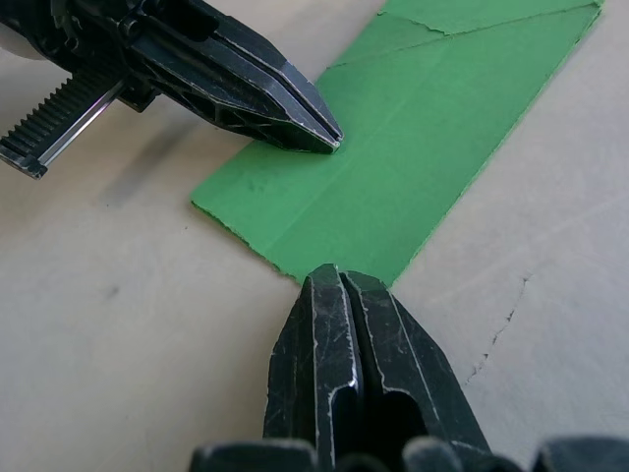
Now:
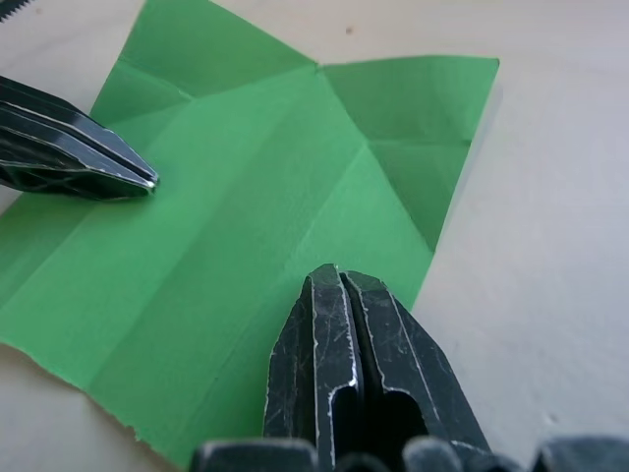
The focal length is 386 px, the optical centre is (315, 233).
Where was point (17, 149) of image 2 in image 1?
moved
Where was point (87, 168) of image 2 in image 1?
moved
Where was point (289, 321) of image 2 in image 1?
on the gripper
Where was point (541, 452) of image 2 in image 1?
on the gripper
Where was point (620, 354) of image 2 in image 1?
out of view
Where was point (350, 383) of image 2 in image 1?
on the gripper
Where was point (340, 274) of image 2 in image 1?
on the gripper
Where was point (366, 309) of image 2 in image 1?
on the gripper
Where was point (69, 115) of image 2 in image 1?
moved
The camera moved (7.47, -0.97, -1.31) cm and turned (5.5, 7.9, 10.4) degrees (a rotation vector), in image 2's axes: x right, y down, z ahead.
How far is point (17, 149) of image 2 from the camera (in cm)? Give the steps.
In image 1: it moved, so can't triangulate
Estimated depth: about 12.0 cm
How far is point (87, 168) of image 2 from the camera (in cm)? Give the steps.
In image 1: it moved, so can't triangulate
Estimated depth: about 12.1 cm
